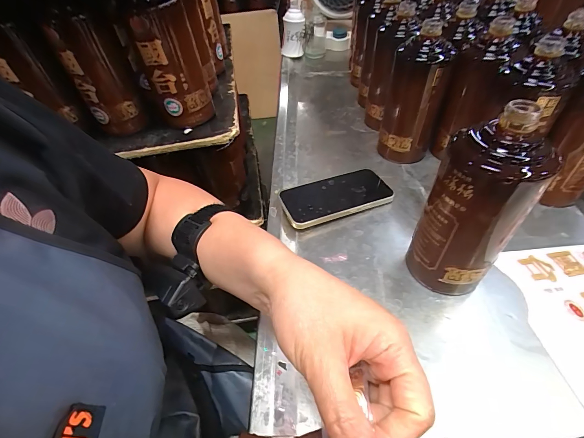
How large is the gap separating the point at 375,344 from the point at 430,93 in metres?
0.372

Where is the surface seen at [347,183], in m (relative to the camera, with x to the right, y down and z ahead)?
(0.083, -0.053, 0.459)

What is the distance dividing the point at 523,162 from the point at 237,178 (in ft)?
1.407

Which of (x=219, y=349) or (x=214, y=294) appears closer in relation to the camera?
(x=219, y=349)

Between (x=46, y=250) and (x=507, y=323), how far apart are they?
1.286 feet

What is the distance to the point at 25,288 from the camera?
161 millimetres

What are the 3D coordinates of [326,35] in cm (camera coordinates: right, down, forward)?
(9.6, -50.4, 84.0)

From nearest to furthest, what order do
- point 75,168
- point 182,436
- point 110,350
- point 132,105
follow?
point 110,350 < point 75,168 < point 182,436 < point 132,105

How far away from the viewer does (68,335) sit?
0.556 feet

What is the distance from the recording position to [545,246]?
0.374 metres

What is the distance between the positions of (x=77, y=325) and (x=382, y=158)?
468 millimetres

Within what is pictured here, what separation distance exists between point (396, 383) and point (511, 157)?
18.3cm

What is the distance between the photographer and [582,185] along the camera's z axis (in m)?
0.390

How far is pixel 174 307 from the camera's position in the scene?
0.262 metres

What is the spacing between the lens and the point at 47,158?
196mm

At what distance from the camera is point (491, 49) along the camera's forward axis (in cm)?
39.4

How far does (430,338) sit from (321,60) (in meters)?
0.756

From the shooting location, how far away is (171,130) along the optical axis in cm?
47.7

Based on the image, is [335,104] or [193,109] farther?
[335,104]

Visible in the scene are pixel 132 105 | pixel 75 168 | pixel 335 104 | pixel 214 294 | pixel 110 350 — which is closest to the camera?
pixel 110 350

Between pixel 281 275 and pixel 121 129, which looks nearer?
pixel 281 275

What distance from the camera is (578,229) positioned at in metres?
0.392

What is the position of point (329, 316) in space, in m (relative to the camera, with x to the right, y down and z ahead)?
(0.022, 0.057, 0.178)
